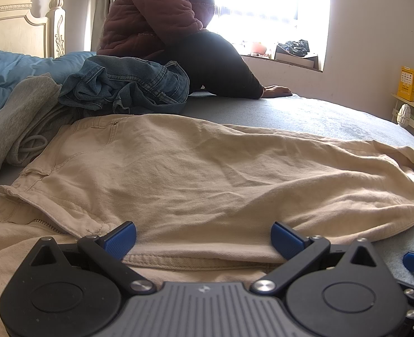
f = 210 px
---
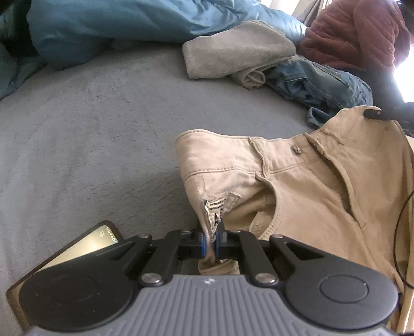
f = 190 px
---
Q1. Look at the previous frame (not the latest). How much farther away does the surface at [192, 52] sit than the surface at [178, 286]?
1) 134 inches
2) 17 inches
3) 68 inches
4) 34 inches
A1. 2)

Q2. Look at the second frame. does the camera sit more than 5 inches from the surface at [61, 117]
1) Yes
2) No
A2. 1)

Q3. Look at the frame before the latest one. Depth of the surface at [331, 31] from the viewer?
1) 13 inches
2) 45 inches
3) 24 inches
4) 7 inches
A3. 2)

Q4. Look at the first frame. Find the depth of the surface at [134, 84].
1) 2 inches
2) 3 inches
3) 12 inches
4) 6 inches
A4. 3)

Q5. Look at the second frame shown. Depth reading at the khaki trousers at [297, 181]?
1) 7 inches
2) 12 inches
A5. 1)

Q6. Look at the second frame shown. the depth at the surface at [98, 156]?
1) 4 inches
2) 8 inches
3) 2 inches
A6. 2)

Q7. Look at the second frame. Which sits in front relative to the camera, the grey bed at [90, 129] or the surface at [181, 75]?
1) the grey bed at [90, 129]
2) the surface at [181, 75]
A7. 1)

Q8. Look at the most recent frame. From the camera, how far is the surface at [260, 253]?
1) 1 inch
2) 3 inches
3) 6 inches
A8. 2)

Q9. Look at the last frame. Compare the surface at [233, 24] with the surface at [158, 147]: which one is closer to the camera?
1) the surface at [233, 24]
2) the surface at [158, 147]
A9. 2)

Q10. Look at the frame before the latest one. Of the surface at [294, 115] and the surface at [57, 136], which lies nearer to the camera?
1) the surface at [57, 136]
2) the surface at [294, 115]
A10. 1)

